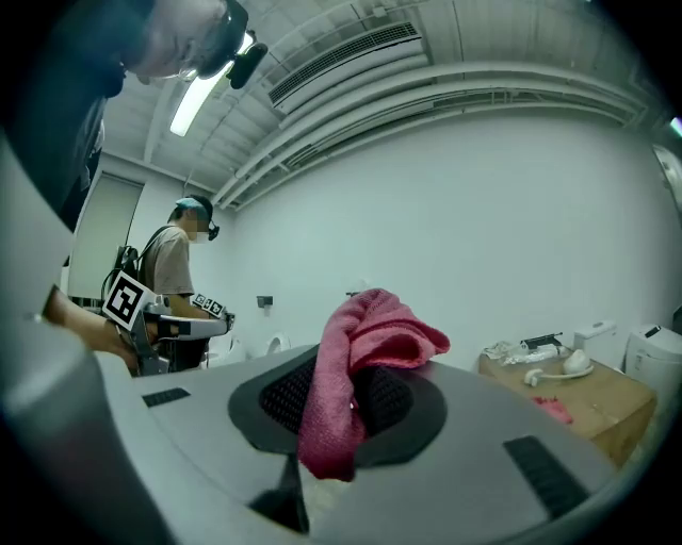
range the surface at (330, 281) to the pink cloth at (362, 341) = 124.3 centimeters.
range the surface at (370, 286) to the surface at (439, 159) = 112.3 centimeters.
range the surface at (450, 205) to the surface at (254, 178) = 204.0 centimeters.
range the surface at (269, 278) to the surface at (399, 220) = 145.2 centimeters.
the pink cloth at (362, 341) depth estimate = 8.8 centimeters.
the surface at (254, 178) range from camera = 166.2 centimeters.
